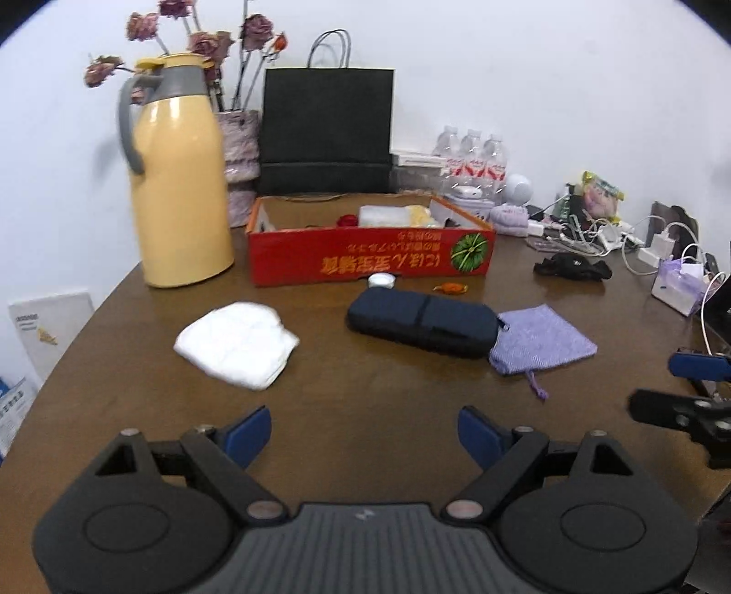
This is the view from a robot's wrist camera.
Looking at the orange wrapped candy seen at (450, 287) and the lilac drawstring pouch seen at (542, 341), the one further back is the orange wrapped candy.
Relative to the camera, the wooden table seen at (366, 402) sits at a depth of 0.246 m.
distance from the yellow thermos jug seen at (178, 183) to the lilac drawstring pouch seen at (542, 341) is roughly 0.442 m
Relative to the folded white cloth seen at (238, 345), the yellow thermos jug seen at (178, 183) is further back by 0.063 m.
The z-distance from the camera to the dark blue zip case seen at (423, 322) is 0.294 m.
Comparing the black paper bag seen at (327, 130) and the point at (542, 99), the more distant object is the point at (542, 99).
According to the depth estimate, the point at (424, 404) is 0.247 m from the camera.
